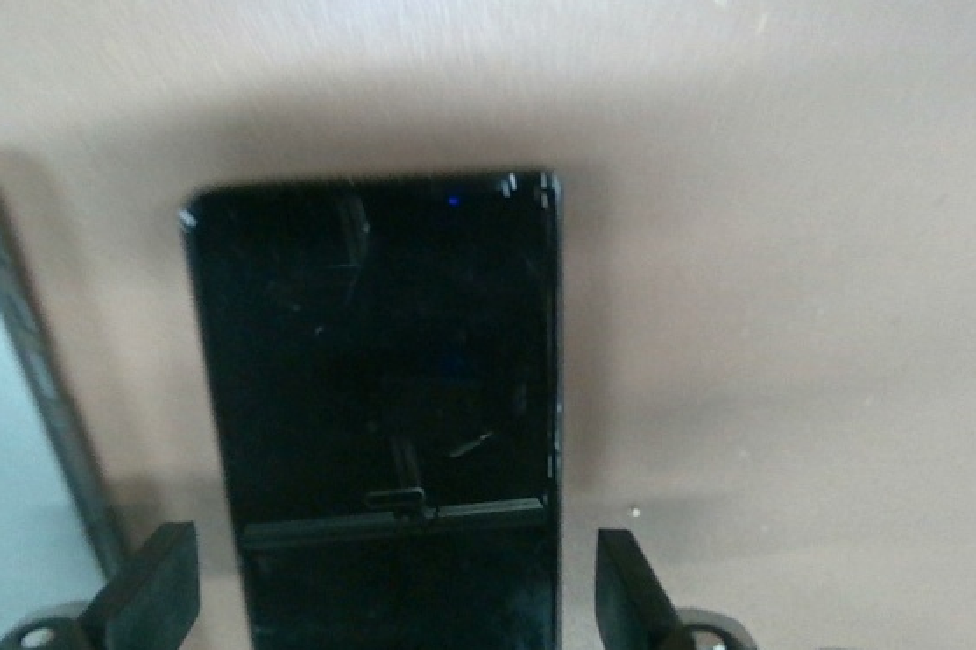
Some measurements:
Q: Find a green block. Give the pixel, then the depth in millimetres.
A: not visible
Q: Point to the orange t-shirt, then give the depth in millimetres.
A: not found
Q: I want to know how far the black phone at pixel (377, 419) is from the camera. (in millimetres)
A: 134 mm
